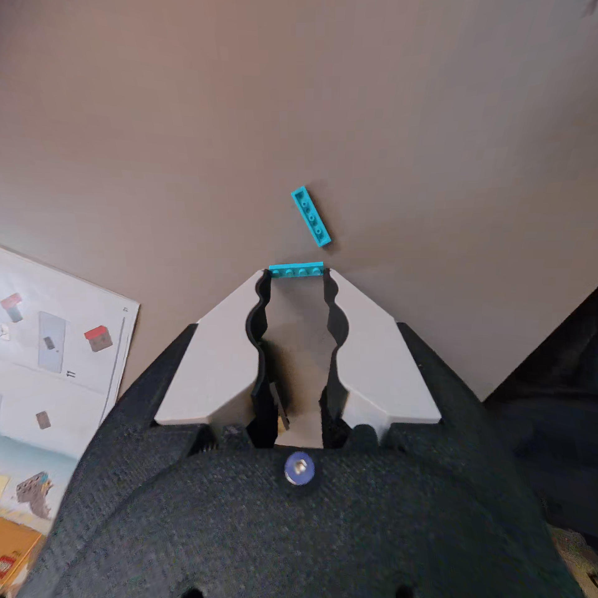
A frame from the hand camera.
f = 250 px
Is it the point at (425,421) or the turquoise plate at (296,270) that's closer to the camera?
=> The point at (425,421)
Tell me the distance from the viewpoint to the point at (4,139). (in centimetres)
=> 13.1 centimetres
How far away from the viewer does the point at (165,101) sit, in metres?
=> 0.121 metres
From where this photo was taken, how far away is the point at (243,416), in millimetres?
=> 70 millimetres
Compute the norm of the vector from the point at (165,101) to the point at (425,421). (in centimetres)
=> 16.9 centimetres
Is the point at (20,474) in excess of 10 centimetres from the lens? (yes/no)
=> Yes
